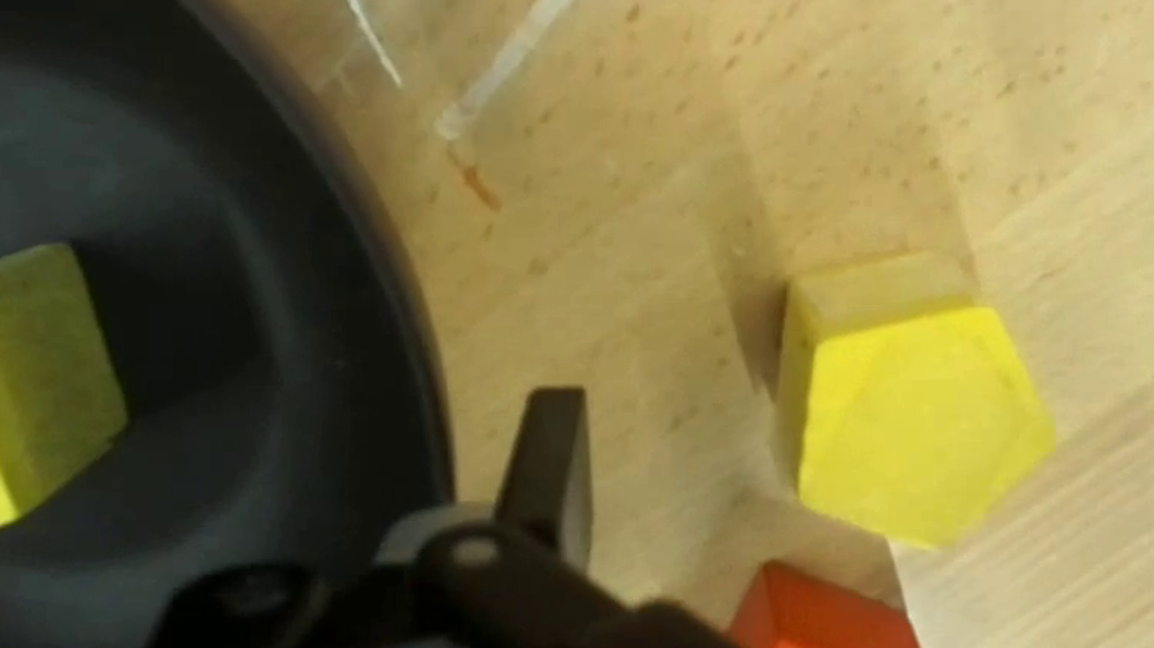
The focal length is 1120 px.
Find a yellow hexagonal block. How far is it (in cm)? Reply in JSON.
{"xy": [917, 426], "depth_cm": 18.9}
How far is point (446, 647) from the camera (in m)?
0.10
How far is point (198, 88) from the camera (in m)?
0.18
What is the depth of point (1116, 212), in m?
0.21
